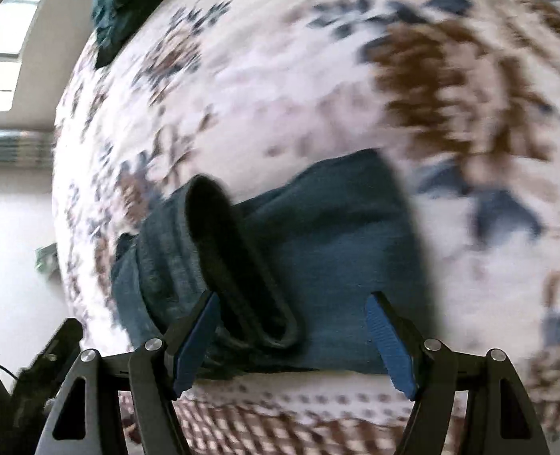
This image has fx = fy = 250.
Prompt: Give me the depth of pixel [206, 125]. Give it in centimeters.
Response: 24.4

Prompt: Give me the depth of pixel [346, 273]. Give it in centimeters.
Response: 16.0

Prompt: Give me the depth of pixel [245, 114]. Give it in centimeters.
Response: 21.5

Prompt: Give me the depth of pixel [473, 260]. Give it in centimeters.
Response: 12.5

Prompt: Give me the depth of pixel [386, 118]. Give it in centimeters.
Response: 15.3

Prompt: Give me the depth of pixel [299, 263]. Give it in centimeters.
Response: 17.7

